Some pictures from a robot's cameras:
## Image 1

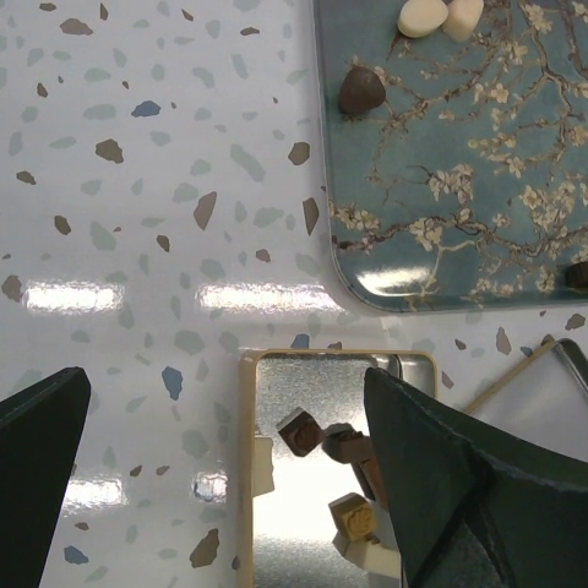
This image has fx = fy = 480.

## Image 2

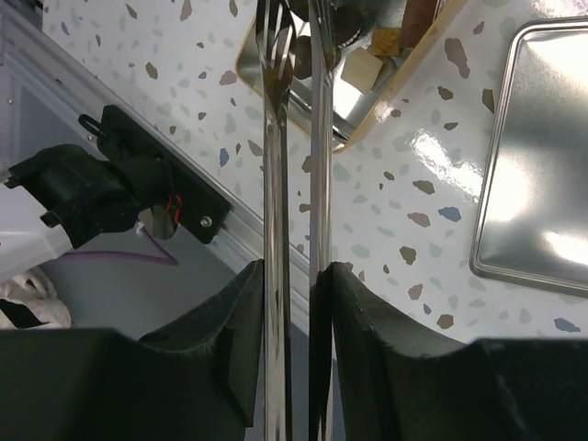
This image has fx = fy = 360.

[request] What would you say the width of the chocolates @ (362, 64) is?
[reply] 0.028m.
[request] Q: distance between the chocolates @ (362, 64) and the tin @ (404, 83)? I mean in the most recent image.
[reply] 0.038m.
